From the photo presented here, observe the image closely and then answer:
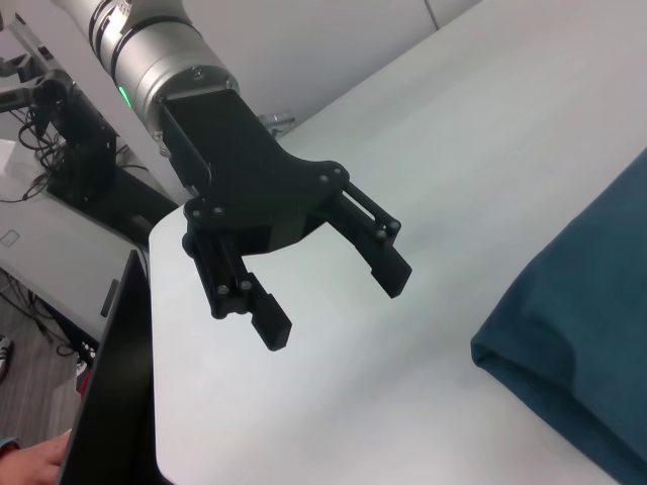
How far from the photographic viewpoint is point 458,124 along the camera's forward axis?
56.7 cm

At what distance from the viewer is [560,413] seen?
310mm

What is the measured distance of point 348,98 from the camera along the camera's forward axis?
749mm

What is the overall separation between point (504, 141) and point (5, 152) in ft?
2.641

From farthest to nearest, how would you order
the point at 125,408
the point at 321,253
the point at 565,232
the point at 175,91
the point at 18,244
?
the point at 18,244
the point at 125,408
the point at 321,253
the point at 565,232
the point at 175,91

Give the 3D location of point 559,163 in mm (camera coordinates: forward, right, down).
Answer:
(451, 168, -60)

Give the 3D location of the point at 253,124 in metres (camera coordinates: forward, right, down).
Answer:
(0.307, -0.038, -0.060)

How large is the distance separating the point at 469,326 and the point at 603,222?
0.104 metres

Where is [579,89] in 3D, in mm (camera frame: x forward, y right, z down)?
(507, 205, -128)

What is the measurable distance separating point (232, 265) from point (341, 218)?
65 millimetres

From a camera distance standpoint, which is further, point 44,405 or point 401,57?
point 44,405

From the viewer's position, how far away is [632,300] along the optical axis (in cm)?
33.6

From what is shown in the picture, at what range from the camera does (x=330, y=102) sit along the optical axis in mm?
778

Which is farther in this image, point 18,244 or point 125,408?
point 18,244

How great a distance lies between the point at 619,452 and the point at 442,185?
0.271 meters

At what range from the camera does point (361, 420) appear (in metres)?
0.373

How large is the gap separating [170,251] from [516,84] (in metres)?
0.406

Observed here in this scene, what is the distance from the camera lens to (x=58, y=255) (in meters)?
0.973

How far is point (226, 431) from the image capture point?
429 millimetres

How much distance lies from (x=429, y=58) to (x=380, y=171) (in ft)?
0.678

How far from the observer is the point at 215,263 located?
268 mm

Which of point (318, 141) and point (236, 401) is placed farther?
point (318, 141)

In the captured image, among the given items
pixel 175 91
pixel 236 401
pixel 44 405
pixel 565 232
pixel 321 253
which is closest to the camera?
pixel 175 91
